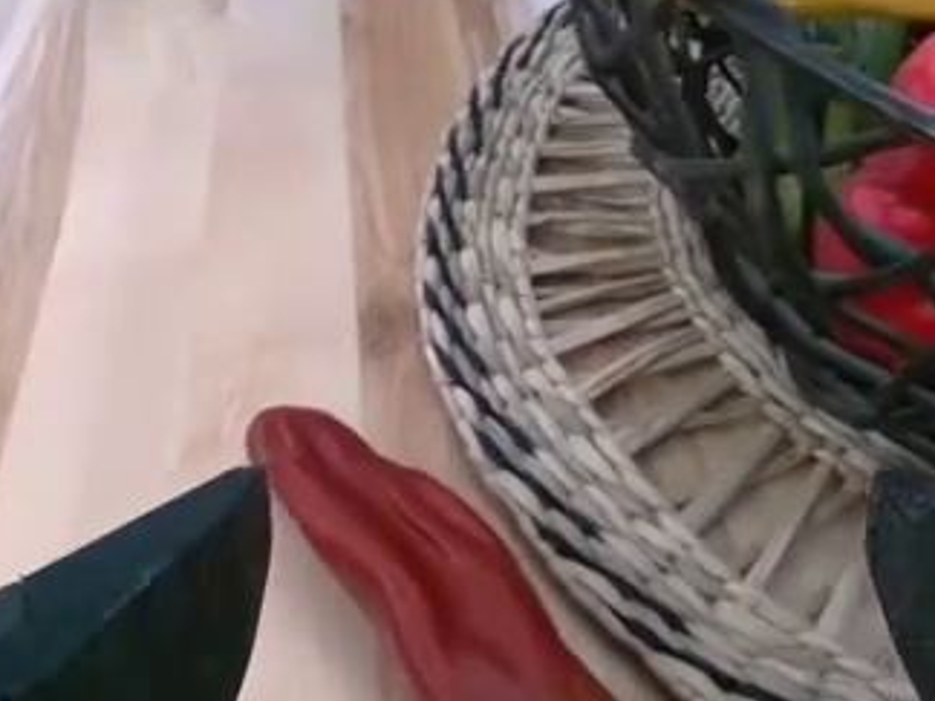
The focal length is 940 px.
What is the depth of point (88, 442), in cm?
22.9
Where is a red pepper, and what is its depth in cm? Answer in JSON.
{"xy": [474, 647], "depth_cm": 16.2}
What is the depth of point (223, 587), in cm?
9.2
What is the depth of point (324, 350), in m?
0.247
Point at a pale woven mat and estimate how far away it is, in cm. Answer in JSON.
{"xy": [708, 503], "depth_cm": 20.5}
